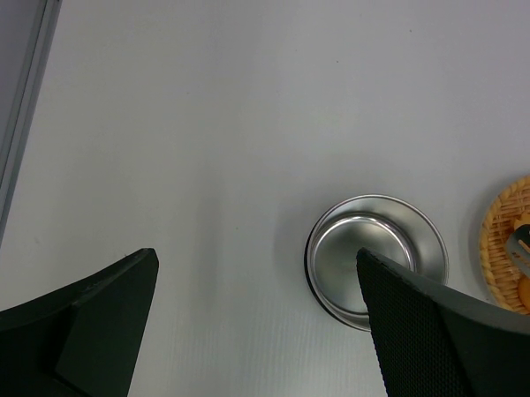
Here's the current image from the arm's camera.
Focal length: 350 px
<question>Test item: indicate whether the round shiny steel bowl at <382, 224> is located left or right of the gripper.</question>
<answer>right</answer>
<question>How far in front of the tool tip does the round shiny steel bowl at <382, 224> sit along the gripper's axis, ignoring sideways offset? Measure in cm.</question>
<answer>about 13.6 cm</answer>
